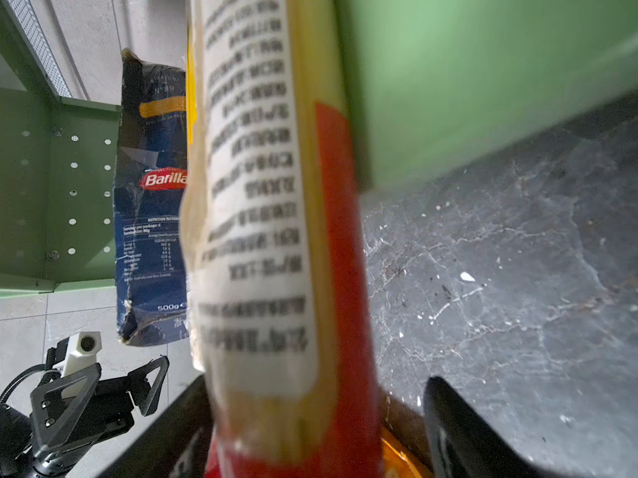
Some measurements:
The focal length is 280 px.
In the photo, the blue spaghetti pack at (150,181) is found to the left of the gripper.
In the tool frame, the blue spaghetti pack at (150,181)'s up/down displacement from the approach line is 27mm up.
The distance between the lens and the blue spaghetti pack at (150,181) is 197mm.
